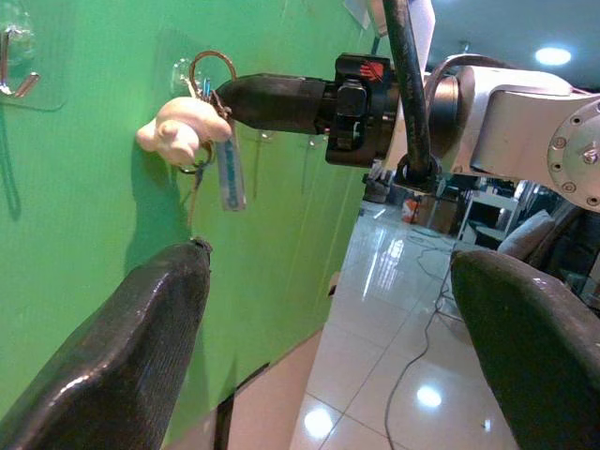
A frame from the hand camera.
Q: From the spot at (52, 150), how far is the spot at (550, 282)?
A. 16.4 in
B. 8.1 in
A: B.
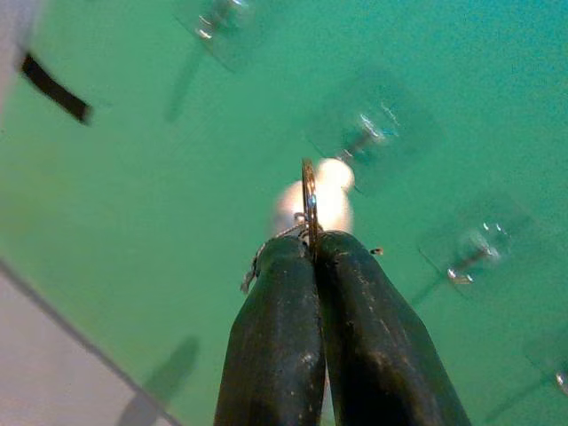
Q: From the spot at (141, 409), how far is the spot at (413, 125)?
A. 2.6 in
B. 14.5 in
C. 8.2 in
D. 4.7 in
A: B.
